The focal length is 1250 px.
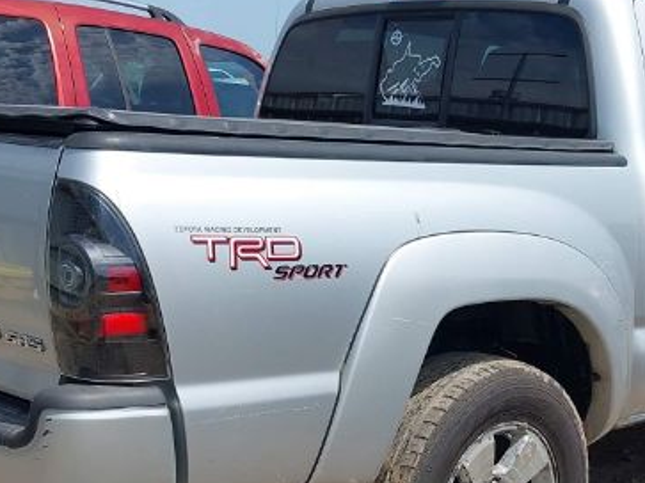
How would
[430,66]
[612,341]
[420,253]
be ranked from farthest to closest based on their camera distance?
[430,66] → [612,341] → [420,253]

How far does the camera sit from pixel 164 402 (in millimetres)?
2830

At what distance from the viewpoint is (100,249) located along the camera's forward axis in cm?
274

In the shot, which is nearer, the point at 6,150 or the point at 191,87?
the point at 6,150

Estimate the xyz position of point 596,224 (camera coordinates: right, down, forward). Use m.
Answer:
(0.84, -0.05, 3.84)

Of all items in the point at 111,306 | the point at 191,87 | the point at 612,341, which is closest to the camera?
the point at 111,306

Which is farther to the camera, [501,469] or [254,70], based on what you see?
[254,70]

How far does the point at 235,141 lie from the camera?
9.78 feet

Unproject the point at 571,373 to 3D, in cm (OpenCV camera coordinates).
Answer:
(83, 44, 410)

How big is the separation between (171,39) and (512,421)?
177 inches

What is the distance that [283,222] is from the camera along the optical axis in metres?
2.99

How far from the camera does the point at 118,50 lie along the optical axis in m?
7.15

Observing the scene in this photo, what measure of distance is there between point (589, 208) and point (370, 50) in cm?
144

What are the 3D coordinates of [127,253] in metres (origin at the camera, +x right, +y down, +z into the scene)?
(-0.42, 0.03, 2.74)

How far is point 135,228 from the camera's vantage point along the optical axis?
275cm

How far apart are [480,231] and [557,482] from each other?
872mm

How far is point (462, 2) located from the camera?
4.58 meters

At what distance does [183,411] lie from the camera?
2.85 m

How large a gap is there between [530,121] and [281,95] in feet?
4.54

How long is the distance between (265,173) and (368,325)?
48 cm

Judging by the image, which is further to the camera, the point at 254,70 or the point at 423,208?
the point at 254,70

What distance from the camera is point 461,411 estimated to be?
3.42 meters

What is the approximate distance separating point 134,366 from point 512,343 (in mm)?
1665
